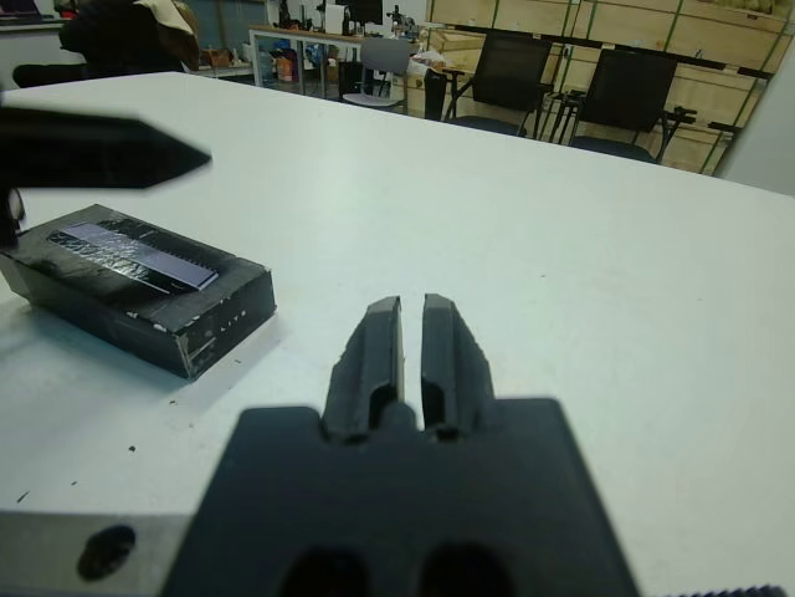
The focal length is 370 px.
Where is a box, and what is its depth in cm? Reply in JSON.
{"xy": [167, 297], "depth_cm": 15.0}
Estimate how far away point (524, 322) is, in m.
0.201
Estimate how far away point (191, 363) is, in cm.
14.7
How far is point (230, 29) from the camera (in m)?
4.100
